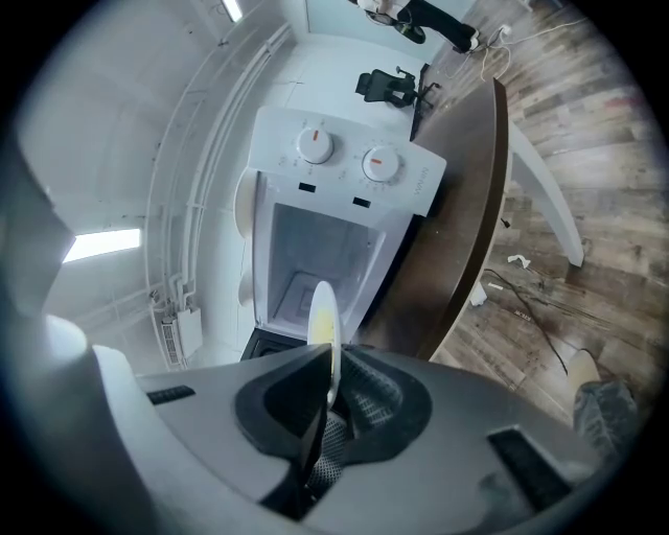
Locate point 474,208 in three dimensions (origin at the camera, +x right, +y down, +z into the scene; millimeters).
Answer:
(141, -58, 124)

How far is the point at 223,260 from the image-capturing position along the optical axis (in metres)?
2.261

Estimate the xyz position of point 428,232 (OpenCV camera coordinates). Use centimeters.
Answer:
(13.0, -4.6, 20.2)

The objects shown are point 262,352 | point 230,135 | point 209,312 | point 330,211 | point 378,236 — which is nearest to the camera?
point 330,211

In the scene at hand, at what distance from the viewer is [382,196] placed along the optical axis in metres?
0.176

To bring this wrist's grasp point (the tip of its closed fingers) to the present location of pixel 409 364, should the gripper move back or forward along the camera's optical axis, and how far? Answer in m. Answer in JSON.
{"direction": "back", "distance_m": 0.038}

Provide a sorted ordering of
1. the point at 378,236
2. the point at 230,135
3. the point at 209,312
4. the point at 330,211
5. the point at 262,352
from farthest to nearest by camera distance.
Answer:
1. the point at 209,312
2. the point at 230,135
3. the point at 262,352
4. the point at 378,236
5. the point at 330,211

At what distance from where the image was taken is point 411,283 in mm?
216

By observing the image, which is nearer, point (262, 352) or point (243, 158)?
point (262, 352)

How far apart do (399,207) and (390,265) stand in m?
0.122

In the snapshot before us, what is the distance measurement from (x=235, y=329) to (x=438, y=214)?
3.307m

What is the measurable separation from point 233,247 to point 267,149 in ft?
8.512

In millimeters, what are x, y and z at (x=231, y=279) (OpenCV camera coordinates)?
(-1731, 243, 2332)

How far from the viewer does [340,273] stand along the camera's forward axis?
1.863 feet

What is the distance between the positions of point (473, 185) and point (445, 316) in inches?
5.66

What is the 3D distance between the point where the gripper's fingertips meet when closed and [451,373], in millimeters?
80

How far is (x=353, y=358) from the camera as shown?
8.7 centimetres

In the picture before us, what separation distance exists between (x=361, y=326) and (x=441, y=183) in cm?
33.2

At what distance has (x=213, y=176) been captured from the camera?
1.732m

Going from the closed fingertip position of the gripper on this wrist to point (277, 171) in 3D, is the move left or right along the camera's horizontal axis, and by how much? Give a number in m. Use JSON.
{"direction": "left", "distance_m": 0.063}

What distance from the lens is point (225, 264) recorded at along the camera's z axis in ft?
7.469

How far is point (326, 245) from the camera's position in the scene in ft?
1.701

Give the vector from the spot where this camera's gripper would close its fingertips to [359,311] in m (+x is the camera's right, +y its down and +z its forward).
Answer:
(0.054, 0.042, 0.201)

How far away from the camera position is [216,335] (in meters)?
2.510

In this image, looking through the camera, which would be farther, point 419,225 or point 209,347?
point 209,347

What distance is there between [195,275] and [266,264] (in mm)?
2784

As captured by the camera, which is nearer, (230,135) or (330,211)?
(330,211)
